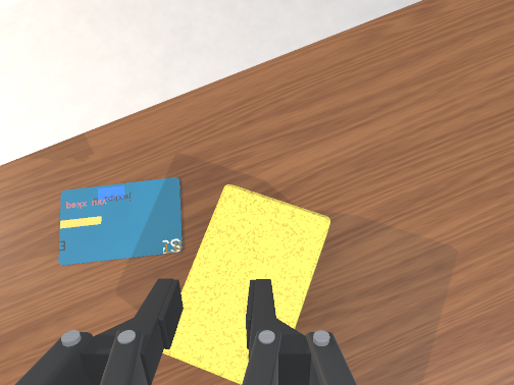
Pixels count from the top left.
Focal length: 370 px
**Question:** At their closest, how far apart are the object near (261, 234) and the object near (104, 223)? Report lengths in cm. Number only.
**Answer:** 2.3

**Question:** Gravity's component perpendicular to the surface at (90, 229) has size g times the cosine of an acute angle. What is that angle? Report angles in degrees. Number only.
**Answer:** 0

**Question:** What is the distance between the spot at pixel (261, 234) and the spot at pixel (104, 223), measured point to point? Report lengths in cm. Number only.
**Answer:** 12.2

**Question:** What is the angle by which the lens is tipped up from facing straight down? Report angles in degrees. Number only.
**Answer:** 19

